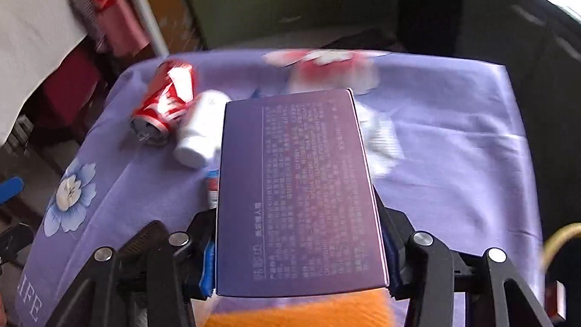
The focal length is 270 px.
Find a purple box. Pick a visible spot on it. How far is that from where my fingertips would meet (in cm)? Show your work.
Where the fingertips would meet: pixel (298, 197), depth ~ 12.9 cm
Purple box: pixel (296, 192), depth ~ 7.8 cm
Ahead = object depth - fingertip depth = 7.8 - 12.9 = -5.1 cm
Right of the fingertips ~ -0.1 cm
Down from the fingertips ~ -1.6 cm
Total distance = sqrt(ahead**2 + right**2 + down**2) = sqrt((-5.1)**2 + (-0.1)**2 + (-1.6)**2) = 5.3 cm
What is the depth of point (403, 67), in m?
0.321
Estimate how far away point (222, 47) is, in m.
1.813
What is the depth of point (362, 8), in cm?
165.0
